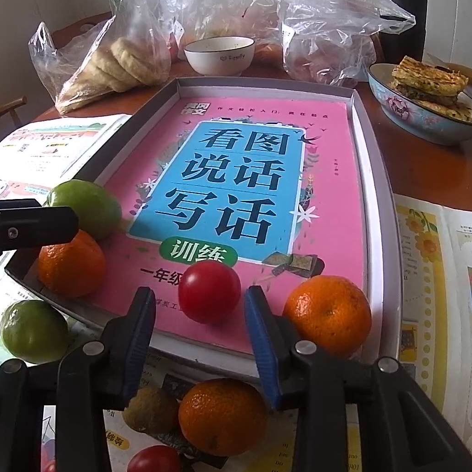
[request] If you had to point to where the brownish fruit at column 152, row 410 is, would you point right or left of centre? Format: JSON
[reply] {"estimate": "left"}
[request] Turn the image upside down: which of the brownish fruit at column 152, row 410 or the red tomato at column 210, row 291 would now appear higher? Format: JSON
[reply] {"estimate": "the brownish fruit"}
